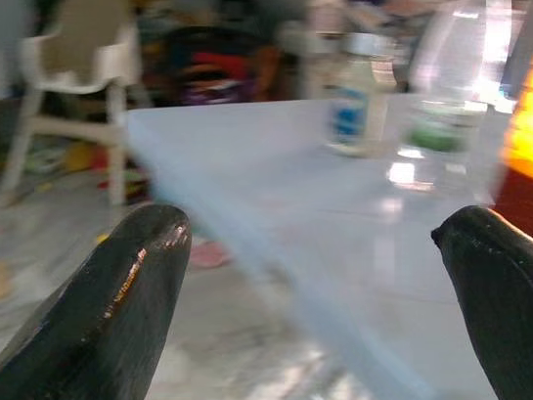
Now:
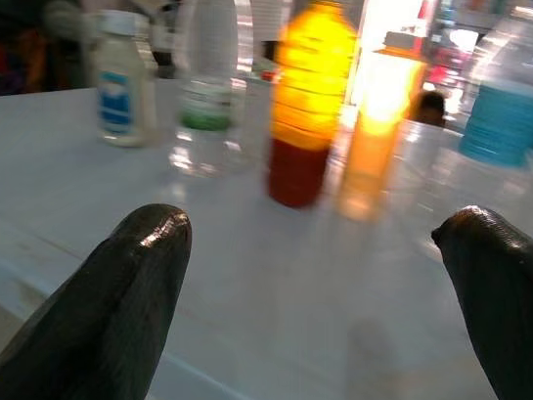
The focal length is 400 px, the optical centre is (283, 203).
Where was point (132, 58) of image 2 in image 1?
[368, 76]
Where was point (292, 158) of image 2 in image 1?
[526, 189]
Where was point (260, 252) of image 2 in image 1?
hidden
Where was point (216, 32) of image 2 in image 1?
[463, 55]
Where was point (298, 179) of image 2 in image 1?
[528, 212]
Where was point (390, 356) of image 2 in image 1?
out of view
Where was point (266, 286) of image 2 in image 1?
hidden
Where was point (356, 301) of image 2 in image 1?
out of view
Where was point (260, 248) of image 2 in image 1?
hidden
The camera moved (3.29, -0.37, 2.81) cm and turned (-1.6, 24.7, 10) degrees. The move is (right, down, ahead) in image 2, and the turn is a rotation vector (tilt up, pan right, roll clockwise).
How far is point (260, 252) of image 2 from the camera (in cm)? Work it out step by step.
In image 1: hidden, so can't triangulate
Depth by eye ≈ 30.5 cm
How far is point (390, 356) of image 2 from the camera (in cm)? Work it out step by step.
In image 1: out of view, so can't triangulate
Depth by eye ≈ 22.7 cm
